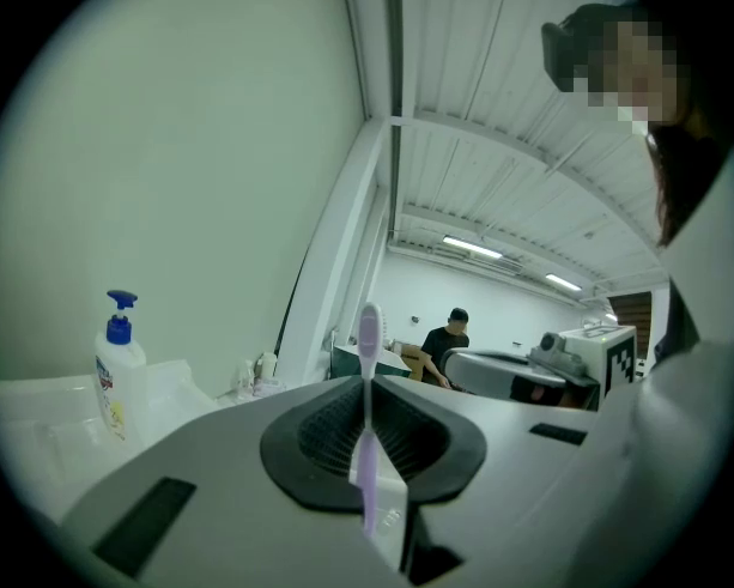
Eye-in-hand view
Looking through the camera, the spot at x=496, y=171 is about 1.54 m away.
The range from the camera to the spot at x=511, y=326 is 3.64 m.
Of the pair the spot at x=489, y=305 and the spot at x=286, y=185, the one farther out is the spot at x=489, y=305.
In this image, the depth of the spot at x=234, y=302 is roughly 0.60 m.
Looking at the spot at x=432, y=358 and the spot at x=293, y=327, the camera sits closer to the spot at x=293, y=327.
